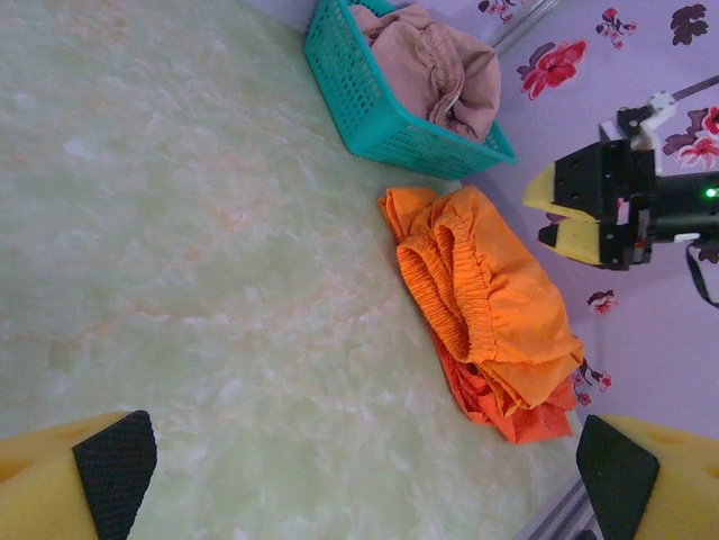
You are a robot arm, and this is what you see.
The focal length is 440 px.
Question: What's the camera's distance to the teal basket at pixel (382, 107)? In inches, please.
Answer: 20.0 in

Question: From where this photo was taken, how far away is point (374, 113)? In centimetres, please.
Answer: 52.1 cm

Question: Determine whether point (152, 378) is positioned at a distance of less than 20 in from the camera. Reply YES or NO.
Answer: YES

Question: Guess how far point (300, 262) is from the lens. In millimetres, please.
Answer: 416 mm

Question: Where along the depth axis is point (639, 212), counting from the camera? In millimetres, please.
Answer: 348 mm

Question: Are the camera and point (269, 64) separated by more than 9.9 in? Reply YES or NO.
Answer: YES

